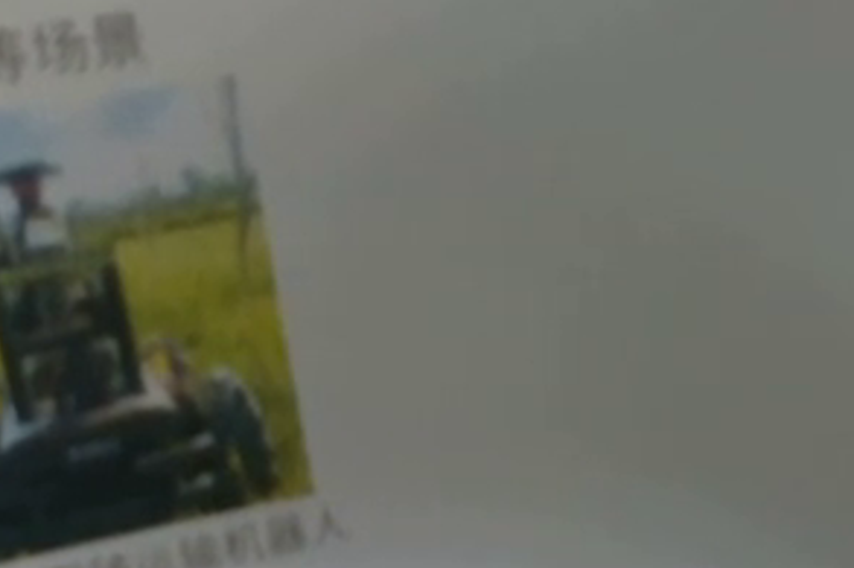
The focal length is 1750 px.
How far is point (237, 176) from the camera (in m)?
0.117
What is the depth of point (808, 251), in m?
0.125
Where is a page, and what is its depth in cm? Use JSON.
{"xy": [412, 286], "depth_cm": 12.1}
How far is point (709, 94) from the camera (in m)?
0.123
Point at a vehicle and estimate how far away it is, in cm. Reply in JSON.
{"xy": [100, 438], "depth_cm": 11.5}
